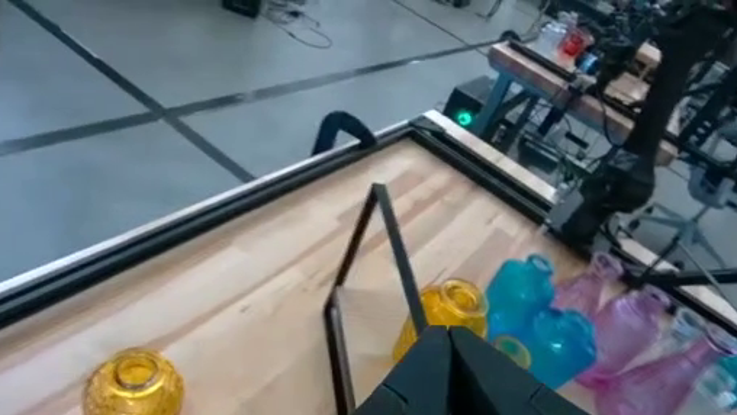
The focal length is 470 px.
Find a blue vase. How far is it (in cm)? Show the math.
Location: (520, 290)
Endpoints: (518, 261), (521, 329)
Span in the image = √((521 − 518)² + (329 − 261)²) = 68 px
Physical span ≈ 7.0 cm
Distance from the camera = focal length × physical span / span in the image = 470 × 7.0 / 68 = 48.4 cm
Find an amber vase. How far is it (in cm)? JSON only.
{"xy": [134, 391], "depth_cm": 29.8}
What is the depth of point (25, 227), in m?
1.434
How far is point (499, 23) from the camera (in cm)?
538.7
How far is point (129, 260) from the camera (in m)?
0.465
